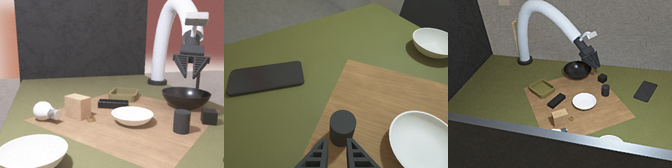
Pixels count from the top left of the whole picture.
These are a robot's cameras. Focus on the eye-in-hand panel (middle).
Prompt: From this vantage point, how far off is the phone at column 265, row 78?
[A] 9.9 cm
[B] 17.9 cm
[C] 32.4 cm
Response: C

Prompt: How far from the bowl at column 419, row 140 is the cylinder at column 341, row 127?
[A] 13.5 cm
[B] 20.6 cm
Response: A

Prompt: Not the pixel distance, the real one: how far is the phone at column 265, row 78 from the spot at pixel column 444, row 43?
[A] 44.5 cm
[B] 71.4 cm
[C] 27.7 cm
[D] 17.3 cm
Response: A

Prompt: How far is the bowl at column 419, row 140 from me, looking through this camera?
[A] 8.9 cm
[B] 43.7 cm
[C] 25.7 cm
[D] 15.1 cm
Response: C

